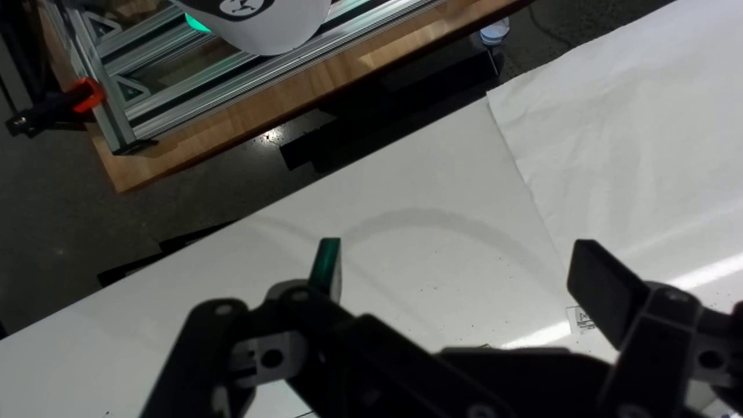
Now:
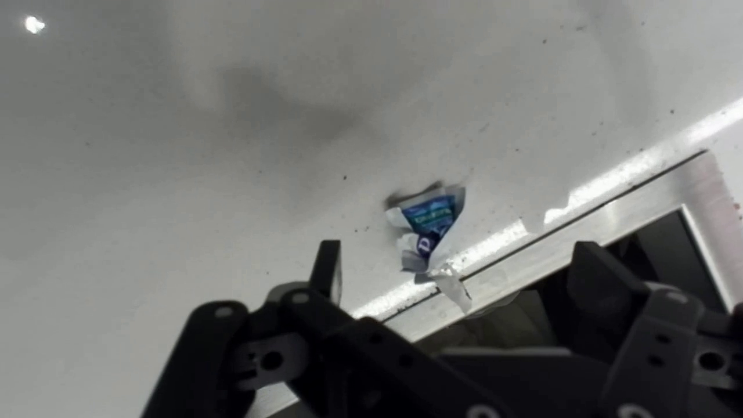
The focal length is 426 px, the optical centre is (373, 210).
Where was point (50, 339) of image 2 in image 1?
hidden
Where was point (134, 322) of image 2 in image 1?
hidden
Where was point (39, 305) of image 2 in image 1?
hidden
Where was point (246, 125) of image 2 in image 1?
hidden
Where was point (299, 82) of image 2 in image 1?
hidden
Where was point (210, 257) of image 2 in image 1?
hidden
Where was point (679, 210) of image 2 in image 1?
hidden
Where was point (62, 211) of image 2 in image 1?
hidden
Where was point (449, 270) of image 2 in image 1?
hidden
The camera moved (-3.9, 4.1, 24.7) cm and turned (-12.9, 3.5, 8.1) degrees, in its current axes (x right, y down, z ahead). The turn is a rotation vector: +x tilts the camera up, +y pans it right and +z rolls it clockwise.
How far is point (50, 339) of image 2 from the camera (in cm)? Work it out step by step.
Match in image 1: hidden, so can't triangulate
Estimated depth ≈ 22.1 cm
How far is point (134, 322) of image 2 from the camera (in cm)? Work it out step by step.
Match in image 1: hidden, so can't triangulate
Estimated depth ≈ 21.4 cm
